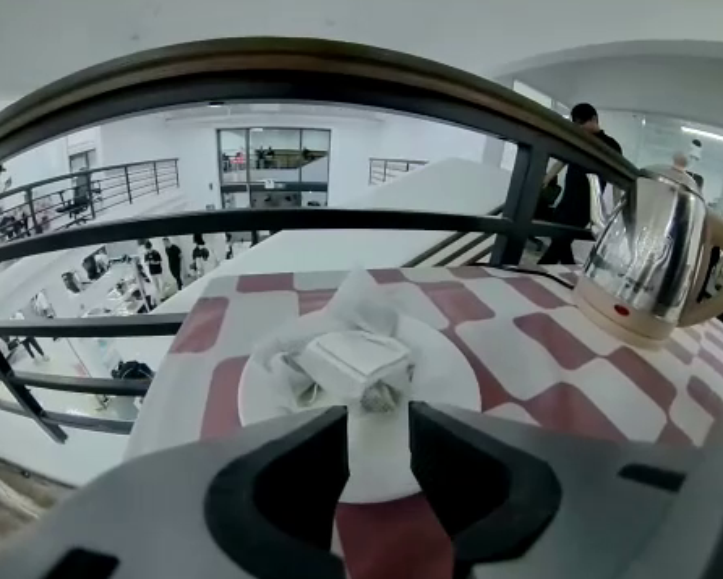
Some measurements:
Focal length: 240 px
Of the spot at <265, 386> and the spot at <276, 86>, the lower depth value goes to the spot at <265, 386>.
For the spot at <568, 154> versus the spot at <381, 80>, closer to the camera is the spot at <381, 80>.
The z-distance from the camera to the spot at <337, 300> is 0.196 m.
